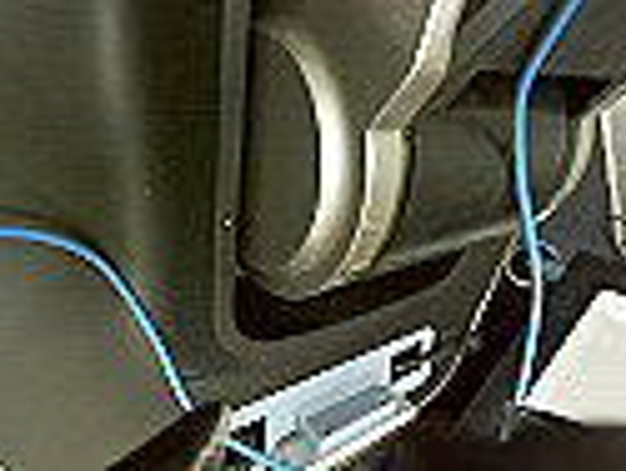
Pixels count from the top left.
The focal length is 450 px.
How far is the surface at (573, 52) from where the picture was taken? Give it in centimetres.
16.8
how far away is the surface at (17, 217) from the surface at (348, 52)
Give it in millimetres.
137
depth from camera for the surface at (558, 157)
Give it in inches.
9.0
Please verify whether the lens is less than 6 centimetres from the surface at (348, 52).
Nope
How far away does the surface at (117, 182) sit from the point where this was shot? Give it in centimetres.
18.6
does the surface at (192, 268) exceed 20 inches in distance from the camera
Nope
